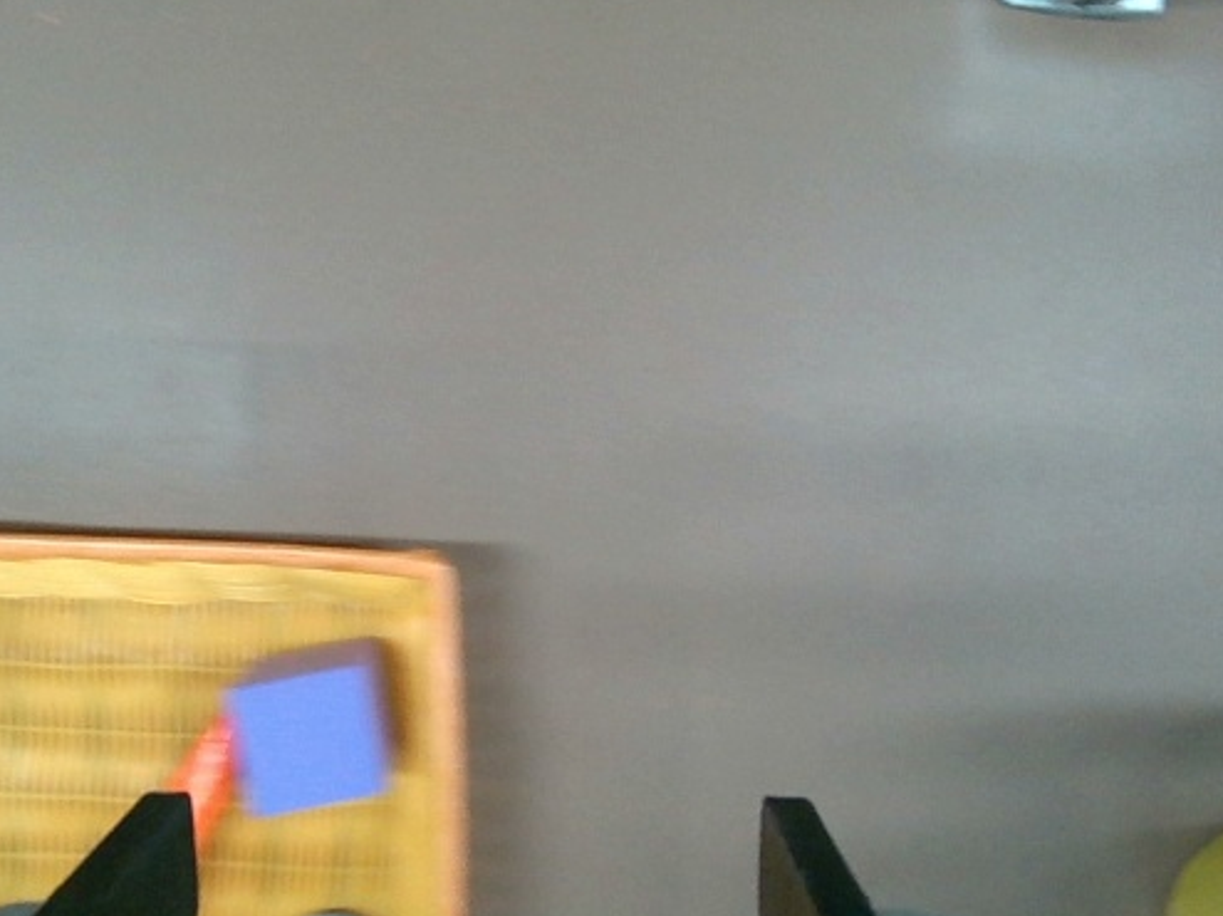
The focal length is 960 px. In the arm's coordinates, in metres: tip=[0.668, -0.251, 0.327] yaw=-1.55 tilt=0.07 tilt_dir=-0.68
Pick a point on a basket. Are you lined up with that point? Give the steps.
Basket: pixel (65, 664)
Where the gripper would land: (490, 589)
Error right in the picture ~ -0.218 m
Error up in the picture ~ -0.033 m
Picture right, in the arm's axes = (cos(yaw), sin(yaw)) = (cos(-1.55), sin(-1.55)) = (0.021, -1.000)
Picture up, in the arm's axes = (-sin(yaw), cos(yaw)) = (1.000, 0.021)
Move = error right * picture right + error up * picture up = -0.218 * (0.021, -1.000) + (-0.033) * (1.000, 0.021) = (-0.038, 0.217) m
New position = tip + move = (0.668, -0.251) + (-0.038, 0.217) = (0.630, -0.034) m
Length of the move = sqrt((-0.038)**2 + 0.217**2) = 0.220 m
Lined up (within 0.02 m)? 0.220 >= 0.02, so no
